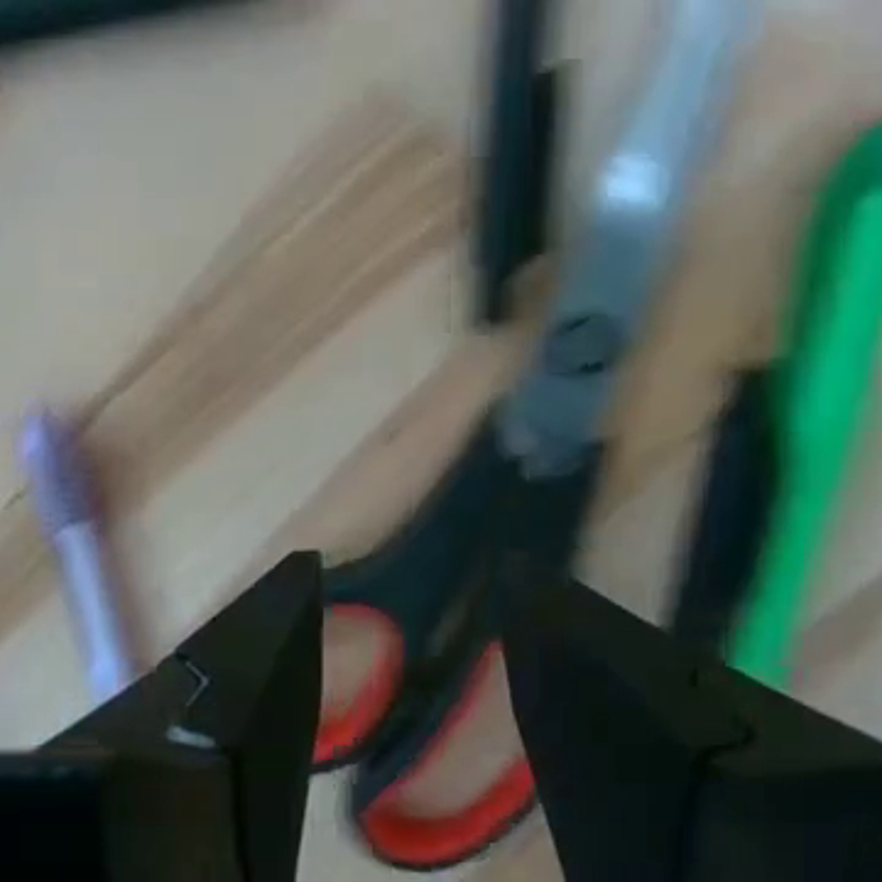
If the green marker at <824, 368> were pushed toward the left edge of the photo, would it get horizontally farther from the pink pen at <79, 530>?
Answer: no
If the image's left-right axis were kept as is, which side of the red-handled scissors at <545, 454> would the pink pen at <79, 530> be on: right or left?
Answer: left
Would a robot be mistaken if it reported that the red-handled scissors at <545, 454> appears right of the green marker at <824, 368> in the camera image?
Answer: yes
